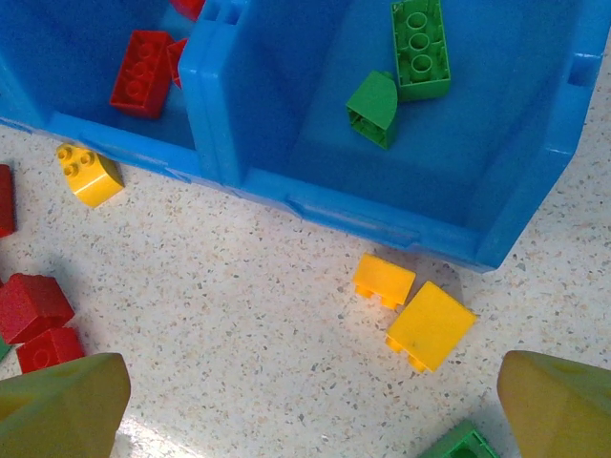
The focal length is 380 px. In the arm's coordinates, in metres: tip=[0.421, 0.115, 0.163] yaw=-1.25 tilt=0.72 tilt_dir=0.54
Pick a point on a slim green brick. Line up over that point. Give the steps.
Slim green brick: at (463, 443)
Going straight down, the gripper lands at: (357, 341)
Error right in the picture: about 0.056 m
Error up in the picture: about -0.053 m
Picture right, in the arm's axes = (cos(yaw), sin(yaw)) = (cos(-1.25), sin(-1.25)) = (0.315, -0.949)
Picture up, in the arm's axes = (-sin(yaw), cos(yaw)) = (0.949, 0.315)
Move = error right * picture right + error up * picture up = 0.056 * (0.315, -0.949) + (-0.053) * (0.949, 0.315) = (-0.033, -0.070) m
New position = tip + move = (0.421, 0.115) + (-0.033, -0.070) = (0.388, 0.045) m
Distance to move = sqrt((-0.033)^2 + (-0.070)^2) = 0.077 m
Lined up before the move (within 0.02 m)? 0.077 >= 0.02, so no
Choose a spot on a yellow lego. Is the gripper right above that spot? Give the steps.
Yellow lego: at (433, 322)
Going straight down, the gripper lands at: (357, 341)
Error right in the picture: about 0.044 m
Error up in the picture: about 0.011 m
Picture right, in the arm's axes = (cos(yaw), sin(yaw)) = (cos(-1.25), sin(-1.25)) = (0.315, -0.949)
Picture up, in the arm's axes = (-sin(yaw), cos(yaw)) = (0.949, 0.315)
Move = error right * picture right + error up * picture up = 0.044 * (0.315, -0.949) + 0.011 * (0.949, 0.315) = (0.024, -0.038) m
New position = tip + move = (0.421, 0.115) + (0.024, -0.038) = (0.445, 0.077) m
Distance to move = sqrt(0.024^2 + (-0.038)^2) = 0.045 m
Lined up (within 0.02 m)? 0.045 >= 0.02, so no
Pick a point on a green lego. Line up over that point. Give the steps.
Green lego: at (421, 50)
Going straight down, the gripper lands at: (357, 341)
Error right in the picture: about 0.051 m
Error up in the picture: about 0.180 m
Picture right, in the arm's axes = (cos(yaw), sin(yaw)) = (cos(-1.25), sin(-1.25)) = (0.315, -0.949)
Picture up, in the arm's axes = (-sin(yaw), cos(yaw)) = (0.949, 0.315)
Move = error right * picture right + error up * picture up = 0.051 * (0.315, -0.949) + 0.180 * (0.949, 0.315) = (0.187, 0.008) m
New position = tip + move = (0.421, 0.115) + (0.187, 0.008) = (0.608, 0.123) m
Distance to move = sqrt(0.187^2 + 0.008^2) = 0.187 m
Lined up before the move (within 0.02 m)? 0.187 >= 0.02, so no
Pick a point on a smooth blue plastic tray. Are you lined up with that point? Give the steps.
Smooth blue plastic tray: at (255, 128)
Going straight down, the gripper lands at: (357, 341)
Error right in the picture: about -0.046 m
Error up in the picture: about 0.116 m
Picture right, in the arm's axes = (cos(yaw), sin(yaw)) = (cos(-1.25), sin(-1.25)) = (0.315, -0.949)
Picture up, in the arm's axes = (-sin(yaw), cos(yaw)) = (0.949, 0.315)
Move = error right * picture right + error up * picture up = -0.046 * (0.315, -0.949) + 0.116 * (0.949, 0.315) = (0.096, 0.080) m
New position = tip + move = (0.421, 0.115) + (0.096, 0.080) = (0.517, 0.195) m
Distance to move = sqrt(0.096^2 + 0.080^2) = 0.125 m
Lined up (within 0.02 m)? 0.125 >= 0.02, so no
